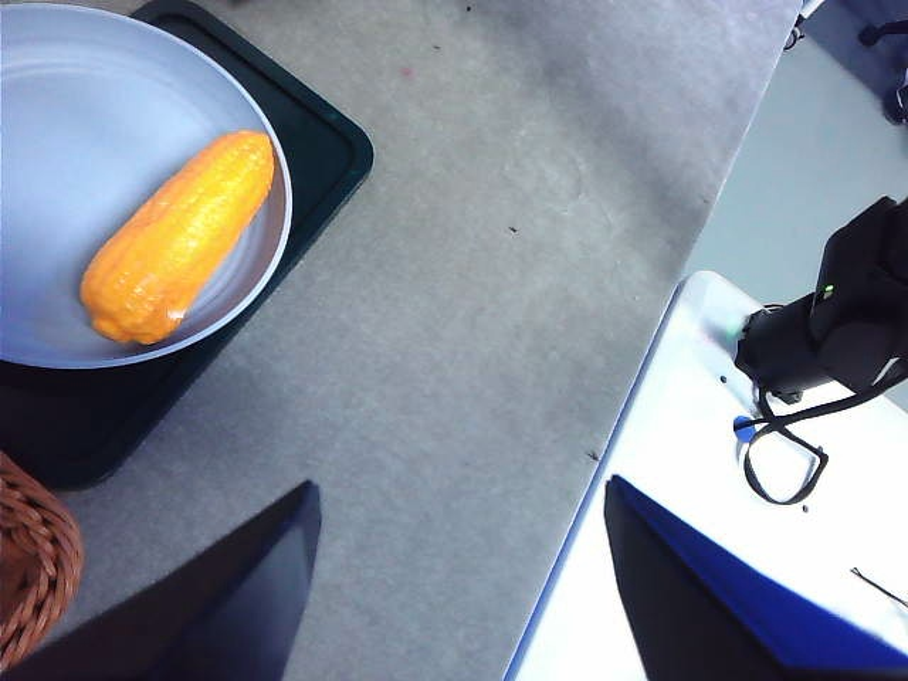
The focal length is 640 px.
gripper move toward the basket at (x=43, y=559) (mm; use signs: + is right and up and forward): [-157, -88, 90]
